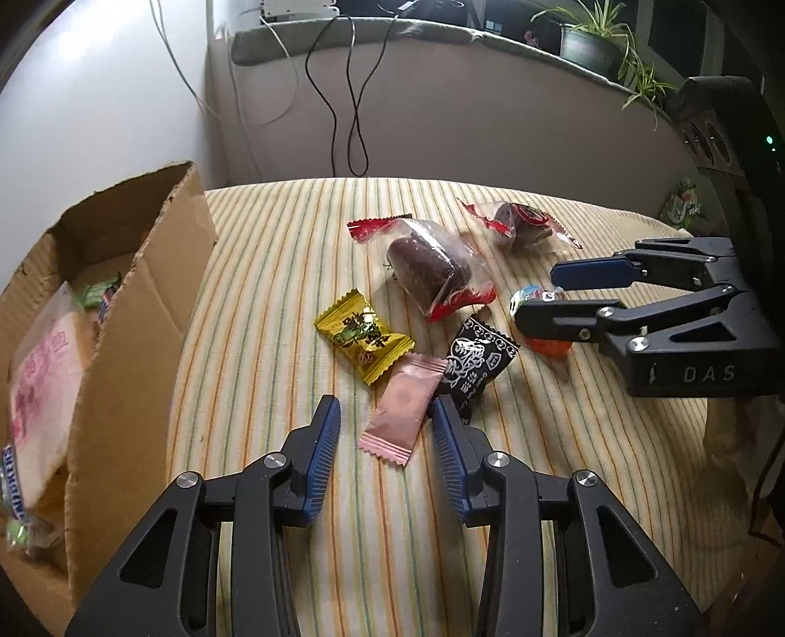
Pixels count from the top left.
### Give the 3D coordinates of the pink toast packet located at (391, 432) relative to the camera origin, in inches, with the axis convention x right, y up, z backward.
0.1, -1.7, -4.6

